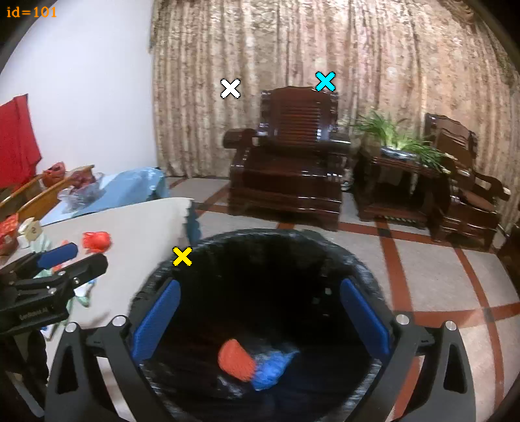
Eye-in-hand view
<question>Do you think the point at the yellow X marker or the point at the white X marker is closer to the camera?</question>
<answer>the point at the yellow X marker</answer>
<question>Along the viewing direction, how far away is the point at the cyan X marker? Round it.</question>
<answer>147 cm</answer>
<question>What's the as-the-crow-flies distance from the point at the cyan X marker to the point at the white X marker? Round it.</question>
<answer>100 cm</answer>
